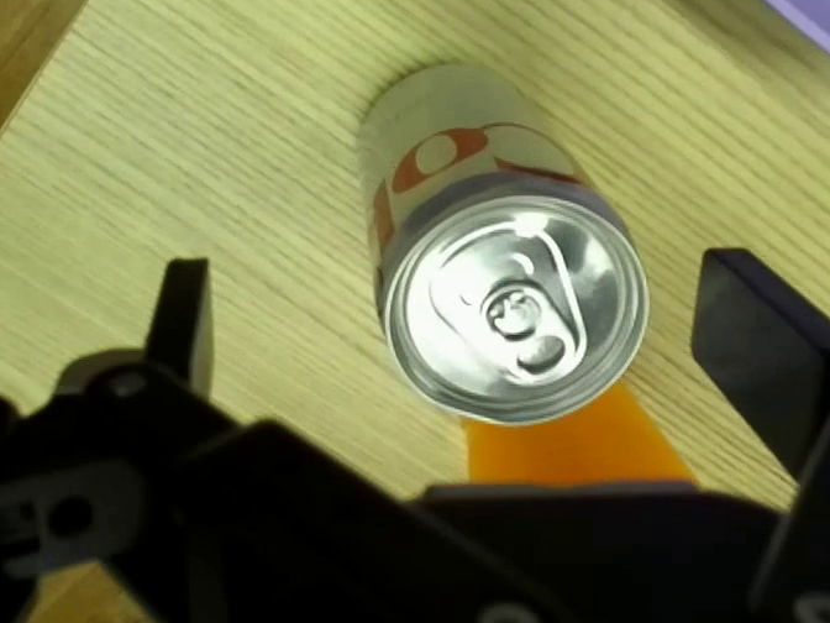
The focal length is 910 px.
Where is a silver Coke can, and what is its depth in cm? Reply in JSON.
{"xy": [509, 270], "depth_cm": 19.2}
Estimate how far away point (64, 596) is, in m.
1.296
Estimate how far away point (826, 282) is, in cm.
29.7
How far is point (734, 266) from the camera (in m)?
0.147
